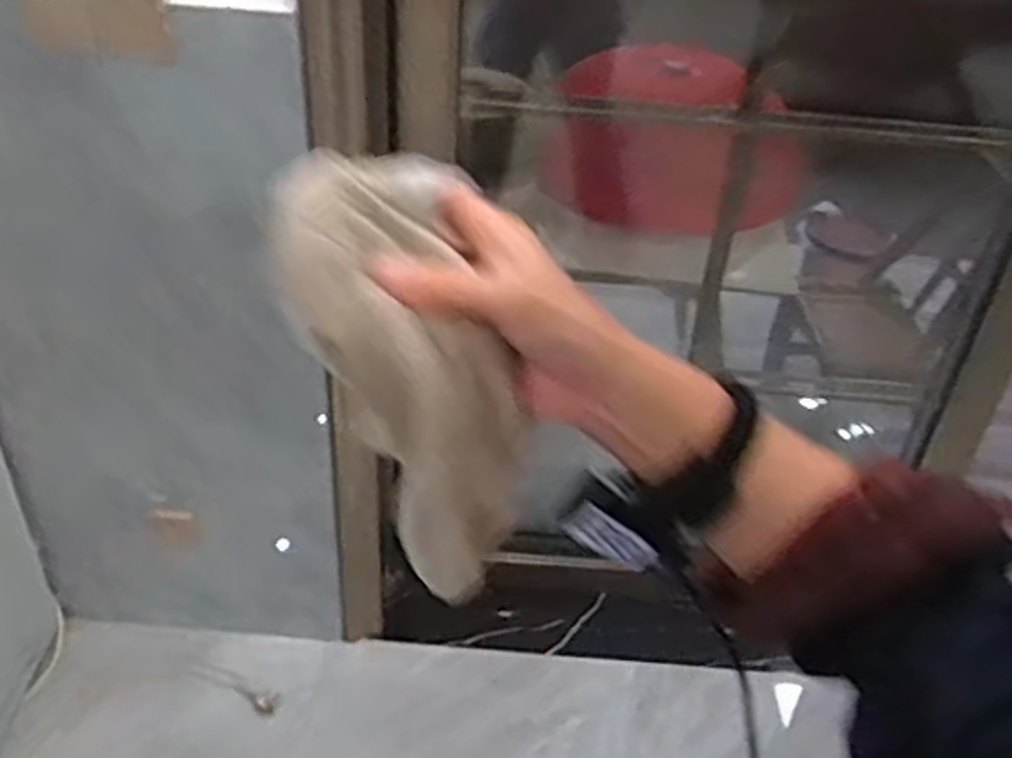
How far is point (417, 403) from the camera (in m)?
0.439
